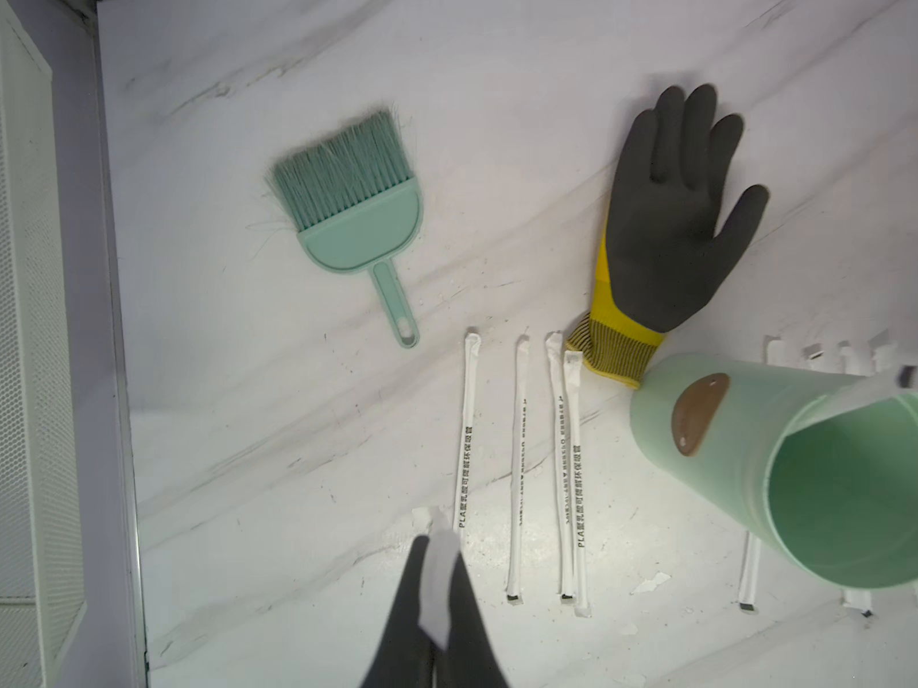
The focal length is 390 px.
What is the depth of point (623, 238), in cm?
32.7
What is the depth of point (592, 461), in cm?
35.7
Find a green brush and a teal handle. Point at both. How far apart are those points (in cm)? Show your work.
Green brush: pixel (345, 184), depth ≈ 34.8 cm
Teal handle: pixel (384, 275), depth ≈ 35.5 cm
Gap across the image ≈ 8.3 cm
Depth gap = 35.5 - 34.8 = 0.7 cm
Straight-line distance = √(gap across the image² + depth gap²) = √(8.3² + 0.7²) = 8.3 cm
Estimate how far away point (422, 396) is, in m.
0.363
